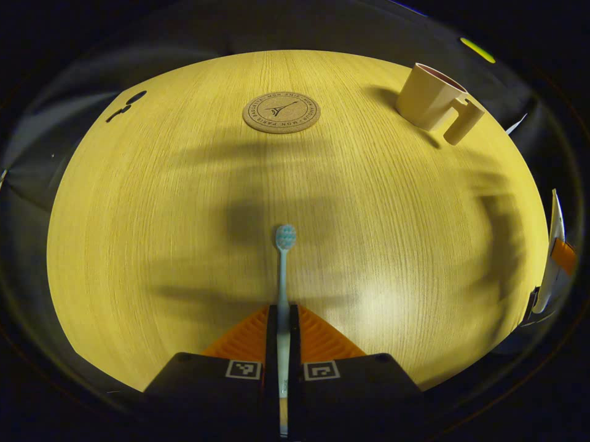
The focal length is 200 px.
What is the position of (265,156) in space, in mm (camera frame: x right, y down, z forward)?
(-27, -68, 174)

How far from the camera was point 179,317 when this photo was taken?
126 millimetres

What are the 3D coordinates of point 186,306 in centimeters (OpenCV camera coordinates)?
(-8.9, 7.9, 13.0)

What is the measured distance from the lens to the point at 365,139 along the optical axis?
18.9 centimetres

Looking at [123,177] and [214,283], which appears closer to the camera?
[214,283]

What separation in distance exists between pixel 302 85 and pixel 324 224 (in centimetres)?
22.9

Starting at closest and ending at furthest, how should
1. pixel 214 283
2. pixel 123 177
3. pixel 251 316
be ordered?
pixel 251 316 → pixel 214 283 → pixel 123 177

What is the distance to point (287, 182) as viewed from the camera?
6.56 inches

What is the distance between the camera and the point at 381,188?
0.170m

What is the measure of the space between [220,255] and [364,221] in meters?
0.122

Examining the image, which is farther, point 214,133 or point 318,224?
point 214,133

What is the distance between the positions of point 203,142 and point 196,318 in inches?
7.59

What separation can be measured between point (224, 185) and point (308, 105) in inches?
5.91

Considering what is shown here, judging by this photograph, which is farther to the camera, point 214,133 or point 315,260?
point 214,133

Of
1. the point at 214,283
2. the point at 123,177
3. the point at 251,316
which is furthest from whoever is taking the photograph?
the point at 123,177

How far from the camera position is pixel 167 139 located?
7.06 inches

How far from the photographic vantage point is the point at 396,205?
6.55 inches

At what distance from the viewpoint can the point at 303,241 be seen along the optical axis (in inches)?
5.97

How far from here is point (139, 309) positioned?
0.404 ft

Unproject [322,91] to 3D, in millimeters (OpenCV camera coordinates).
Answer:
(41, -203, 214)

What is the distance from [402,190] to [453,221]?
0.082 metres

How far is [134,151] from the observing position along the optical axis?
0.174m

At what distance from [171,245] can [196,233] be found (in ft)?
0.092
